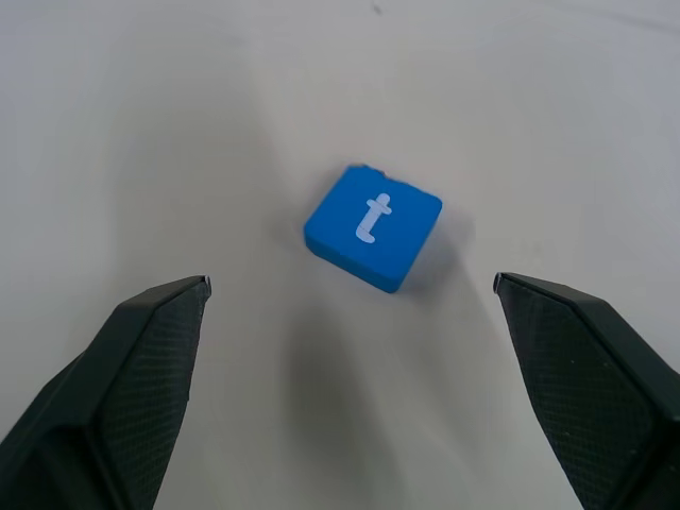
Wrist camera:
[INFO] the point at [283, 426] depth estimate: 0.11 meters
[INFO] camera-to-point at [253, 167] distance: 0.15 meters
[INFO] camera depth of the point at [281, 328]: 0.12 meters
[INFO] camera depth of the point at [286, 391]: 0.11 meters
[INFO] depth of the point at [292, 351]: 0.12 meters
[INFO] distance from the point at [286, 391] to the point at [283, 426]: 0.01 meters
